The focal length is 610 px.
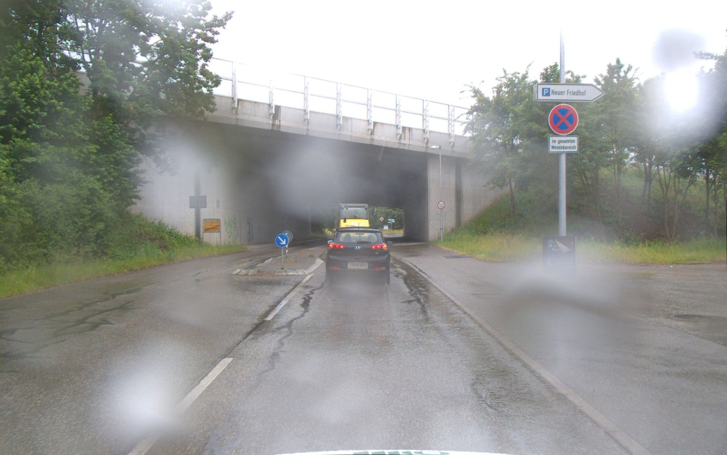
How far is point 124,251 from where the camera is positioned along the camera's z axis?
2295 centimetres

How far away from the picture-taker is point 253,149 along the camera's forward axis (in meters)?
45.3

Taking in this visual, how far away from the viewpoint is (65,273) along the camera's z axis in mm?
16299

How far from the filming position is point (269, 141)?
41464 mm

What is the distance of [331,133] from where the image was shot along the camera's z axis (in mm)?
41948

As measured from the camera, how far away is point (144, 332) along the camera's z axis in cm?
870

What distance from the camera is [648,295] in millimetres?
12868

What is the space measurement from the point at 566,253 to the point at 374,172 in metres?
34.1

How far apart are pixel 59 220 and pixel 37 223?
51.9 inches

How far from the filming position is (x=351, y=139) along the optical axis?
42786 mm

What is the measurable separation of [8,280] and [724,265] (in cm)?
2090

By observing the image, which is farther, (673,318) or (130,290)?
(130,290)

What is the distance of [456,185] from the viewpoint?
48.8 metres

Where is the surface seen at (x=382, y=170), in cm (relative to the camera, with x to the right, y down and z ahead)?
(118, -465, 5540)

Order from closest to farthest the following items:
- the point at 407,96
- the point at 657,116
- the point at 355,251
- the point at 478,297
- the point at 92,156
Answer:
the point at 478,297, the point at 355,251, the point at 92,156, the point at 657,116, the point at 407,96

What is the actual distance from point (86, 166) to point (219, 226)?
43.4ft

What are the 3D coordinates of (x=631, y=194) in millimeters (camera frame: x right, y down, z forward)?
(21403, -2266, 50058)

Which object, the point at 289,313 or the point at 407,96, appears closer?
the point at 289,313

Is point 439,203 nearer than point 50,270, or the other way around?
point 50,270

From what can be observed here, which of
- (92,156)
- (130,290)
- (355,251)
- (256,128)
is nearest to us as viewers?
(130,290)

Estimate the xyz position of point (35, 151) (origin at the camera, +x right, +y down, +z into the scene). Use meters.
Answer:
(-9.85, -2.03, 18.03)

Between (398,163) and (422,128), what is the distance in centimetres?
486

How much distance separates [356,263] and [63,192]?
8.70 m
